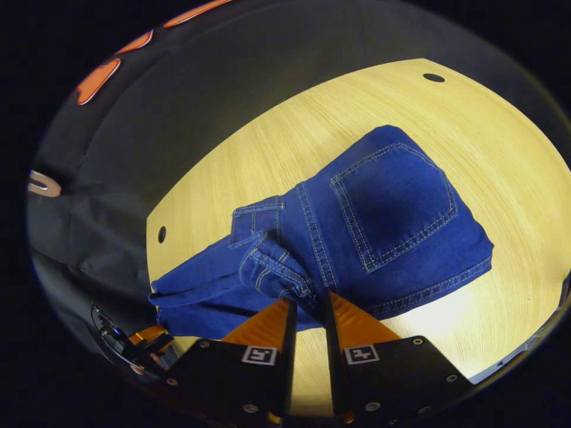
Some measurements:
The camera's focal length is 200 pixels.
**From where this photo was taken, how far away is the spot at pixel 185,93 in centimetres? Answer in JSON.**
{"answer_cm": 24.6}

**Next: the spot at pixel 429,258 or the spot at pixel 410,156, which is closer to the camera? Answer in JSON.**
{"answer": "spot at pixel 429,258"}

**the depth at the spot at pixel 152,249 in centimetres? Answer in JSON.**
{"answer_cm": 49.1}

